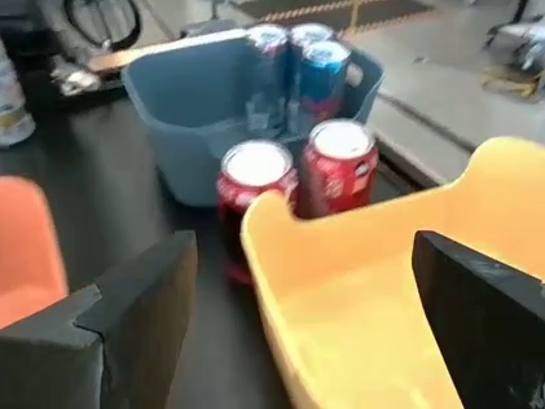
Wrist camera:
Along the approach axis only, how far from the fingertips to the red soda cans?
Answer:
The red soda cans: 21.2 centimeters.
